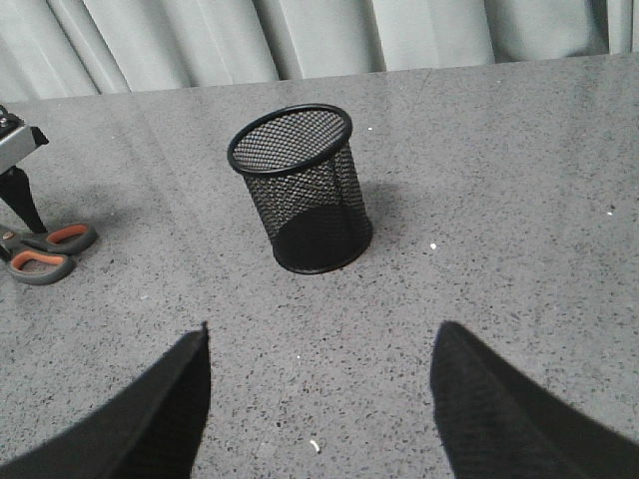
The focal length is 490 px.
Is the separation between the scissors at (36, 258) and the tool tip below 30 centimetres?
no

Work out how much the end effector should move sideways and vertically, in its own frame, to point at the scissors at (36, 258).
25.7 centimetres left, 11.2 centimetres down

